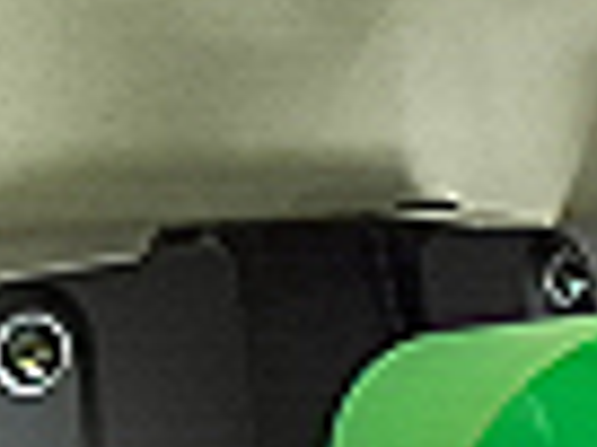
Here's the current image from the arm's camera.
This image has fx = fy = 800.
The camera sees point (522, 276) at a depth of 80.5 cm.
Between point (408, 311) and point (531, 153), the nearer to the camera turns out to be point (408, 311).
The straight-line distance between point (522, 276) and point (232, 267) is 32.0 cm.
